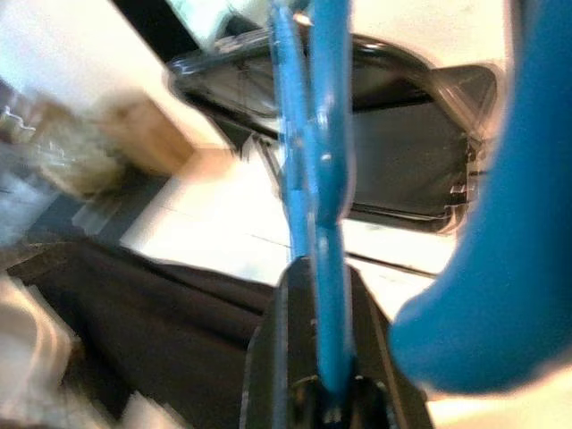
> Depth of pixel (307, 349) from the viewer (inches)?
Roughly 2.6 inches.
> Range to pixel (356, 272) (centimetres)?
Roughly 9.0 centimetres.
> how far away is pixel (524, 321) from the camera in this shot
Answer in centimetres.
Roughly 6.2 centimetres.
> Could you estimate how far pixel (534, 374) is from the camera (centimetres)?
Roughly 6.8 centimetres.
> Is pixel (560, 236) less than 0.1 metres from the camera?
Yep.
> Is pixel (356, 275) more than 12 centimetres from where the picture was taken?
Nope.
